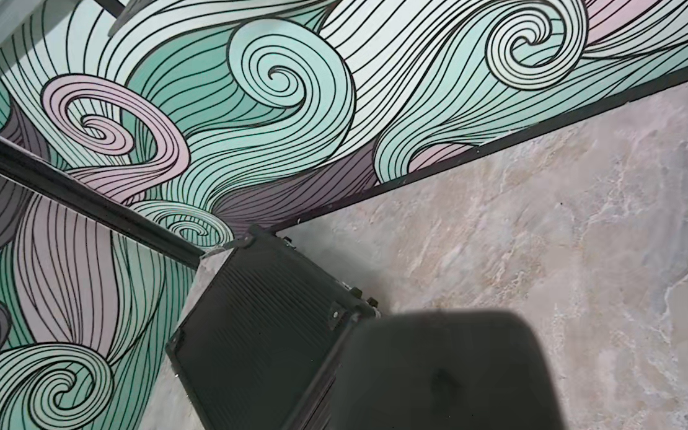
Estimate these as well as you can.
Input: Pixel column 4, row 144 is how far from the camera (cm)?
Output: Somewhere near 76.0 centimeters.
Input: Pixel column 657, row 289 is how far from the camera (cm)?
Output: Somewhere near 30.1 centimeters.
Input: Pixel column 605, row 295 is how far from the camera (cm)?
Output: Somewhere near 32.7 centimeters.
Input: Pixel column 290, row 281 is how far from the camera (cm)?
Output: Somewhere near 54.2 centimeters.
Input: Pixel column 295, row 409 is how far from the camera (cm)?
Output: Somewhere near 43.3 centimeters.
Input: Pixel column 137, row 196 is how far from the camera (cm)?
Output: Somewhere near 82.0 centimeters.
